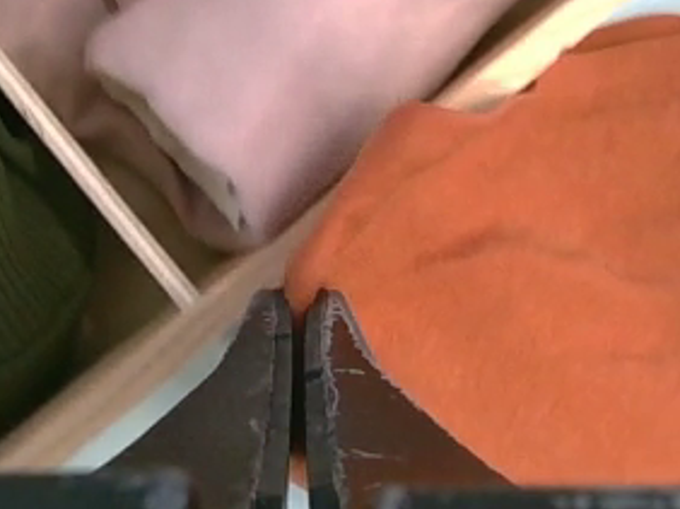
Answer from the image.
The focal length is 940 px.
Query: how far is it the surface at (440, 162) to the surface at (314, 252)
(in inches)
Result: Around 1.9 inches, point to point.
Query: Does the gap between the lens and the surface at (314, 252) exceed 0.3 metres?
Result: No.
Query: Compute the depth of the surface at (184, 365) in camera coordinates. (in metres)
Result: Maybe 0.156 metres.
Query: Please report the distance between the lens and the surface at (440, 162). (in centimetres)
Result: Estimated at 18.8 centimetres.
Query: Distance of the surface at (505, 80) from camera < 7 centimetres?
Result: No.
